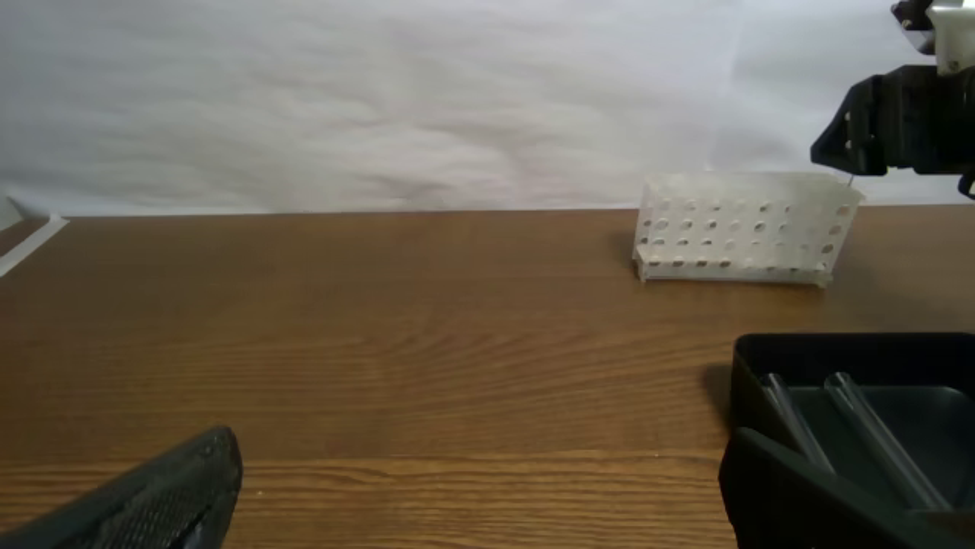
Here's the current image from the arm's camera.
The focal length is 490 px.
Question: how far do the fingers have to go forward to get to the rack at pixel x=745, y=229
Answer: 35.9 cm.

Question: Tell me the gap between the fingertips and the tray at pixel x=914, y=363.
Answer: 38.6 cm.

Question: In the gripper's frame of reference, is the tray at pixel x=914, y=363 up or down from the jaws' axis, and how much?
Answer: 12.9 cm down.

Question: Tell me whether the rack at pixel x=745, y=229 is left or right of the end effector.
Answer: Right.

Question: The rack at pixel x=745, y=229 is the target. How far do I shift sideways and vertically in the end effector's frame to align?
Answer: 23.6 cm right, 8.7 cm down.

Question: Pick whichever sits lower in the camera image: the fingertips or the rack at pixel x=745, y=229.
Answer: The fingertips.

